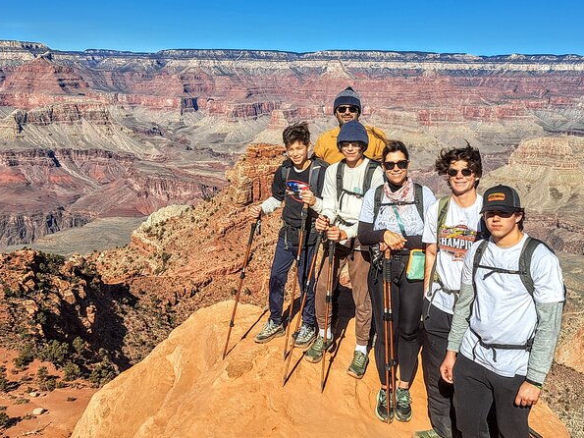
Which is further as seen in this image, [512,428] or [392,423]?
[392,423]

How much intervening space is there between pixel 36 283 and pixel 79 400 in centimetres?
946

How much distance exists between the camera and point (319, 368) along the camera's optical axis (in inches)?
262

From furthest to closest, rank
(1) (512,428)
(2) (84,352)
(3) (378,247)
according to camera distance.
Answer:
(2) (84,352) > (3) (378,247) > (1) (512,428)

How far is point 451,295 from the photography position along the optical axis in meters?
5.13

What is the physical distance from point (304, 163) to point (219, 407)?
3.78 metres

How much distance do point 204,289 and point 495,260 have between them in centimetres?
2271

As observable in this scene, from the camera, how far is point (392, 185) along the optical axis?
5733mm

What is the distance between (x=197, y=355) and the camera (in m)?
8.31

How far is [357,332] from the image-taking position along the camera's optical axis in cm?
665

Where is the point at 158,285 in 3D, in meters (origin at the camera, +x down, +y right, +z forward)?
(3.92, -7.88, 25.83)

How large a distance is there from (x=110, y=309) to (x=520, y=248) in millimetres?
21942

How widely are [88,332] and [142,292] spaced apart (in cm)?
593

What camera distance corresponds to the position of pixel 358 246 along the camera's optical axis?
6.36 meters

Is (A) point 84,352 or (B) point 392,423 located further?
(A) point 84,352

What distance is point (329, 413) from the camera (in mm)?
5784

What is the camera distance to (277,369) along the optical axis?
652cm

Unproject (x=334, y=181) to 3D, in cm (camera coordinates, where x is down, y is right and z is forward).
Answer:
(-56, 63, 636)

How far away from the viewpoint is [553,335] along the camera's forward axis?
12.7ft

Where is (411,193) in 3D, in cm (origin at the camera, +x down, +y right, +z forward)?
(-33, 158, 565)

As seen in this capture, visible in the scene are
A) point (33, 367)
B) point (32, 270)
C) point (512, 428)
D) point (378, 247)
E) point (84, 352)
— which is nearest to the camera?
point (512, 428)

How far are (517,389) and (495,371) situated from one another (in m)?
0.25
